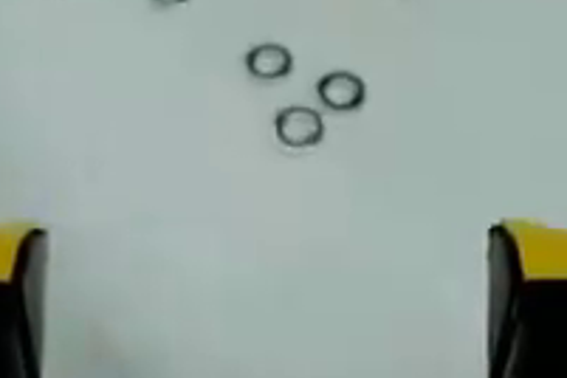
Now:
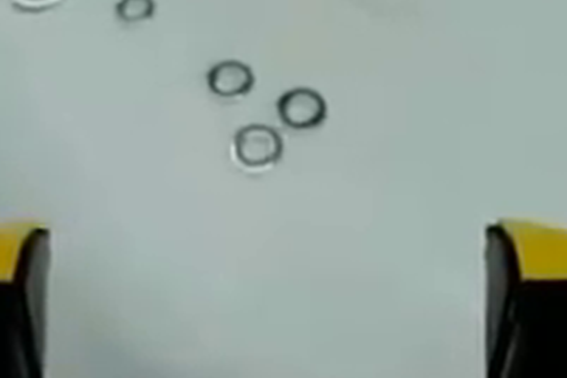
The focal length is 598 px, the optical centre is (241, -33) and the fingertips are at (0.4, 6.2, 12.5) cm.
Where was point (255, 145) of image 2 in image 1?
[296, 125]
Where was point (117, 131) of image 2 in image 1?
[153, 110]
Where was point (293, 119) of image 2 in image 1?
[333, 100]
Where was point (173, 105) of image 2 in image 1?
[208, 88]
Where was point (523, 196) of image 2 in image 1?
[534, 199]
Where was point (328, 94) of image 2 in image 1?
[367, 78]
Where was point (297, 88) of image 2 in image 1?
[336, 72]
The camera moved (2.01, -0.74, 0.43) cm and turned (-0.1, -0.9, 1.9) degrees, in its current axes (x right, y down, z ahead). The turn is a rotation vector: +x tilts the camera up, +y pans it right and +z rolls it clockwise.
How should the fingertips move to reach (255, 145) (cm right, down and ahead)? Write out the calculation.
In image 1: (296, 125)
Lens distortion: small
With the camera's turn undone = (296, 125) rotated by (0.1, 0.9, -1.9) degrees = (311, 122)
Disparity in x = 311 - 255 = 56 px
Pixels from centre = 311 - 241 = 70 px
Depth = (focal length * move right - pixels from centre * move ahead) / disparity = (598 * 2.01 - 70 * 0.43) / 56 = (1201.98 - 30.1) / 56 = 1171.88 / 56 = 20.9 cm
Right of the camera ≈ 0.5 cm
Down from the camera ≈ 6.4 cm
From the fingertips = (right, down, depth) - fingertips = (0.5, 6.4, 20.9) - (0.4, 6.2, 12.5) = (0.1, 0.2, 8.4) cm
Between the fingers? no
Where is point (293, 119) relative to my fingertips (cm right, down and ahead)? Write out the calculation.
In image 1: (333, 100)
Lens distortion: small
With the camera's turn undone = (333, 100) rotated by (0.1, 0.9, -1.9) degrees = (347, 96)
Disparity in x = 347 - 293 = 54 px
Pixels from centre = 347 - 241 = 106 px
Depth = (focal length * move right - pixels from centre * move ahead) / disparity = (598 * 2.01 - 106 * 0.43) / 54 = (1201.98 - 45.58) / 54 = 1156.4 / 54 = 21.4 cm
Right of the camera = (x - centre x) * depth / focal length = (293 - 241) * 21.4 / 598 = 1.9 cm
Down from the camera = (y - centre y) * depth / focal length = (119 - (-33)) * 21.4 / 598 = 5.4 cm
From the fingertips = (right, down, depth) - fingertips = (1.9, 5.4, 21.4) - (0.4, 6.2, 12.5) = (1.5, -0.8, 8.9) cm
Between the fingers? no
